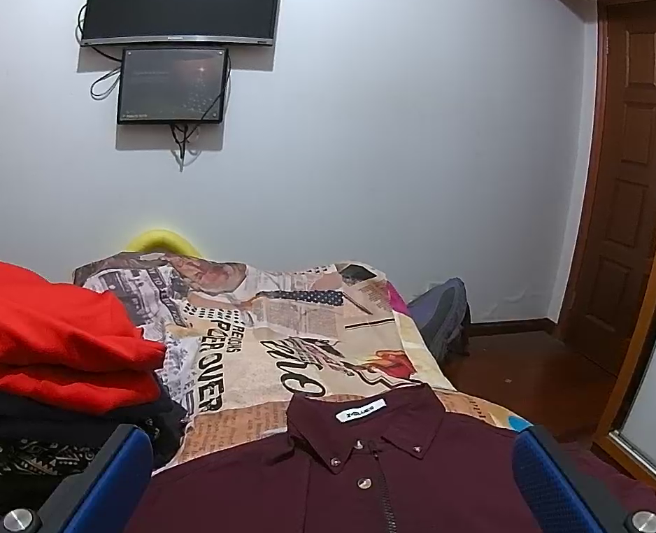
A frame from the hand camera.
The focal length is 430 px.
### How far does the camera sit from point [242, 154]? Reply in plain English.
The distance from the camera to point [242, 154] is 1.58 m.

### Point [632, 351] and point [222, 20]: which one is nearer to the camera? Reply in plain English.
In this photo, of point [632, 351] and point [222, 20], the one closer to the camera is point [632, 351].

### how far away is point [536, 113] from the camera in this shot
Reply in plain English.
The estimated depth of point [536, 113] from the camera is 1.92 m.

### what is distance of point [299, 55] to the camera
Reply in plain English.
Measured from the camera, point [299, 55] is 1.53 m away.

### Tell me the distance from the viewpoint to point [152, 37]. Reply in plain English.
The depth at point [152, 37] is 1.28 m.

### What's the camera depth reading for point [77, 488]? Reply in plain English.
The range from the camera to point [77, 488] is 0.07 m.

